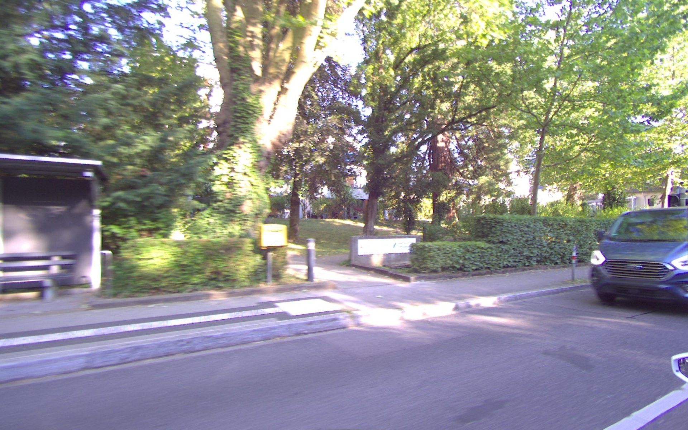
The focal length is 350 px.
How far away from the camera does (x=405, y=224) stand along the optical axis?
2269 cm

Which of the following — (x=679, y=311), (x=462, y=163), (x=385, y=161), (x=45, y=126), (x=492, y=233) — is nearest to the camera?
(x=45, y=126)

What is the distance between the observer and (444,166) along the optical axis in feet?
93.9

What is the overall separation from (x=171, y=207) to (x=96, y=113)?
2235mm

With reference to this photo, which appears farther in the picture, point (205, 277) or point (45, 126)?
point (205, 277)

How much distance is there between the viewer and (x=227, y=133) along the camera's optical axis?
8777 mm

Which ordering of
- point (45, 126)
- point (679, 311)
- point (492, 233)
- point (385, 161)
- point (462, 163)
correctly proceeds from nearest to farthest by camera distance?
point (45, 126) < point (679, 311) < point (492, 233) < point (385, 161) < point (462, 163)

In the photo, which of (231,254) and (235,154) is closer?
(231,254)

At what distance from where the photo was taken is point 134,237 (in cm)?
727

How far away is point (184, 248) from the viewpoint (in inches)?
273

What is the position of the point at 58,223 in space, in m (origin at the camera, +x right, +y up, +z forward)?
(-5.63, -0.11, 6.89)

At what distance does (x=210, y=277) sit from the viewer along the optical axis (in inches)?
289

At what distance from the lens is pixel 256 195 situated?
851cm

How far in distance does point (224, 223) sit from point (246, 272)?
4.64 ft

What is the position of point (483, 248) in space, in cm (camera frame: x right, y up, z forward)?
(415, -88, 1064)

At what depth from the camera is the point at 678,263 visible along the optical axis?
21.2 feet

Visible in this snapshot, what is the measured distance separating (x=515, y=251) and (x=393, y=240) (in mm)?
4025

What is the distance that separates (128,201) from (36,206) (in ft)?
5.32

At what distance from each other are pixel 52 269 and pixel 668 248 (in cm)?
1164

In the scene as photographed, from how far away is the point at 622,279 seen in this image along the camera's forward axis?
706 cm

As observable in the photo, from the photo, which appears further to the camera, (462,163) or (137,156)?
(462,163)

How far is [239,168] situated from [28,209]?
398 centimetres

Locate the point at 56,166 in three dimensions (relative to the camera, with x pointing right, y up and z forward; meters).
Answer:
(-5.61, 0.96, 6.82)
